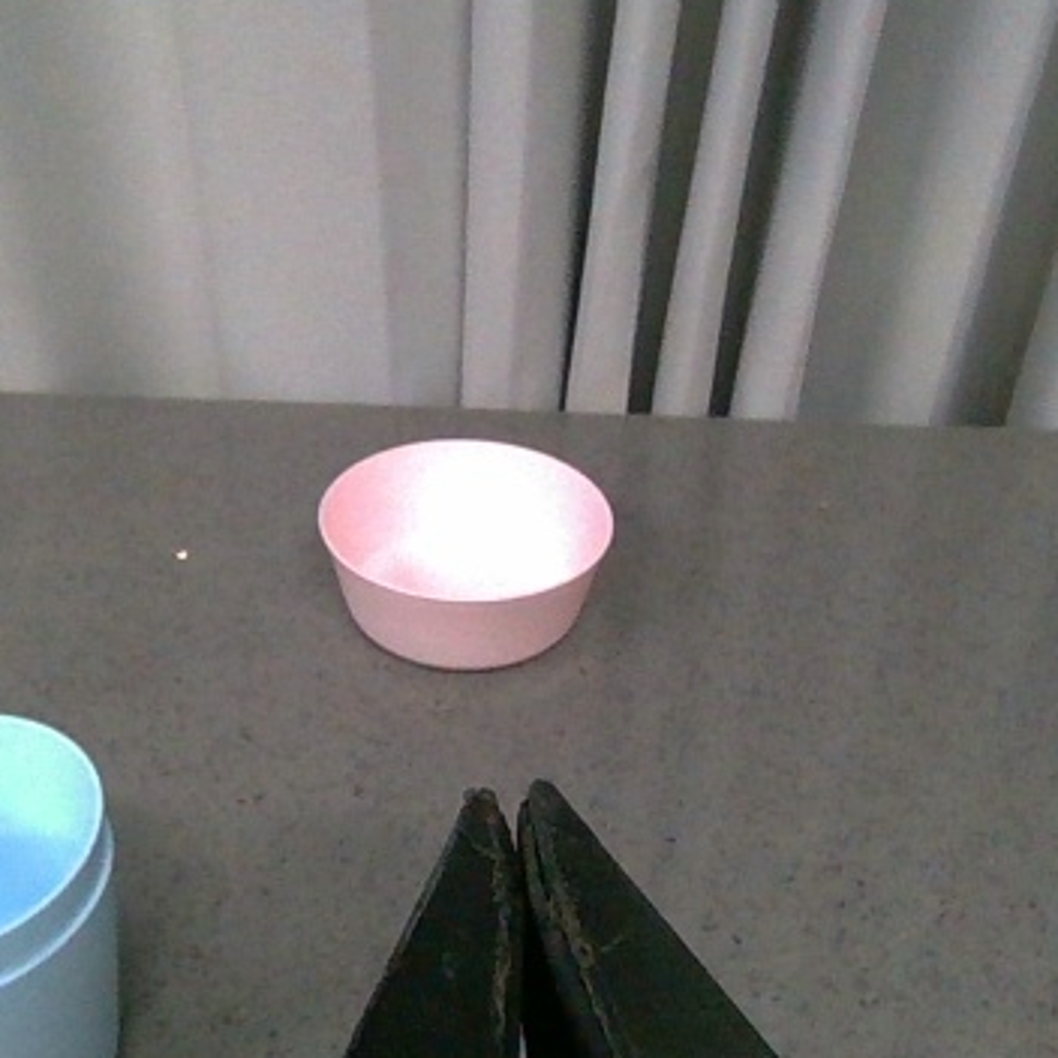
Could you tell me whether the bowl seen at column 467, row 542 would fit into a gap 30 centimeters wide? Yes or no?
yes
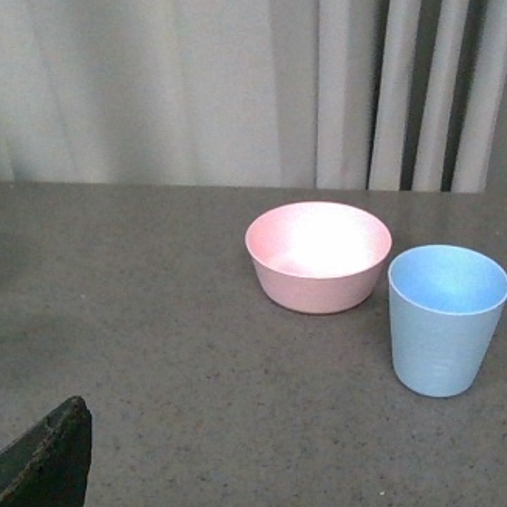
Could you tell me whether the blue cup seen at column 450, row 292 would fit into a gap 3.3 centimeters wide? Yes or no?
no
